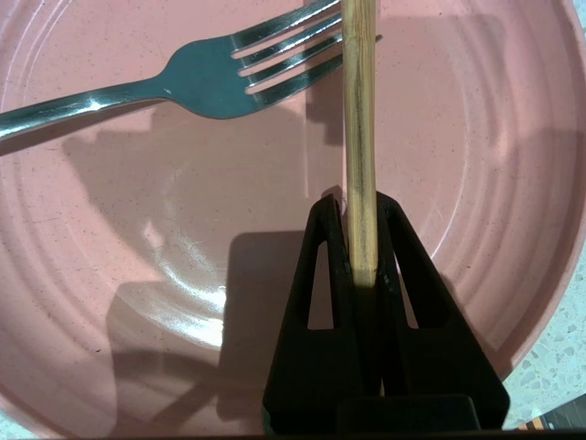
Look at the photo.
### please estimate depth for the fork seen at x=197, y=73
Its depth is about 5.5 in.

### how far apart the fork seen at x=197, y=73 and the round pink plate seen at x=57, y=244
Estimated: 2.9 in.

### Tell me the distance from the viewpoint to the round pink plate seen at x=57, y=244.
5.4 in.

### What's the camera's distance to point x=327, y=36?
The depth is 5.6 in.

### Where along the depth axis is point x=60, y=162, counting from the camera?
I'd say 5.6 in.

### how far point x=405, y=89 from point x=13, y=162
Estimated: 5.4 in.

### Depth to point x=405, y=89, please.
Point x=405, y=89 sits about 5.7 in away.

